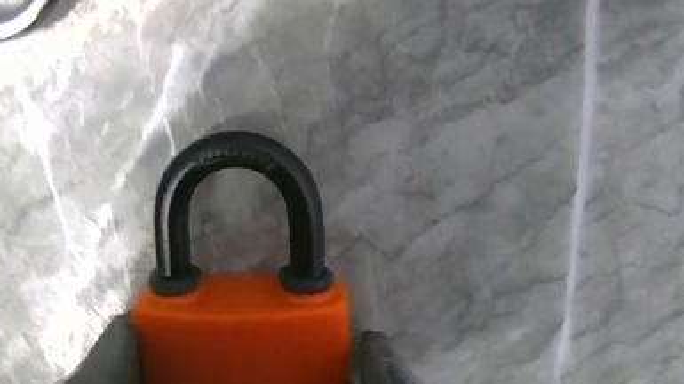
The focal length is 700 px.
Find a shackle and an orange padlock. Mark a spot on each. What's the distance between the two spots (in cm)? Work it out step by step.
Shackle: at (233, 148), depth ≈ 12.6 cm
Orange padlock: at (246, 352), depth ≈ 13.0 cm
Gap across the image ≈ 3.8 cm
Depth gap = 13.0 - 12.6 = 0.4 cm
Straight-line distance = √(gap across the image² + depth gap²) = √(3.8² + 0.4²) = 3.8 cm
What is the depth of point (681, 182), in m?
0.138
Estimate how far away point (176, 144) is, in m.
0.136
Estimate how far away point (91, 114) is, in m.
0.133
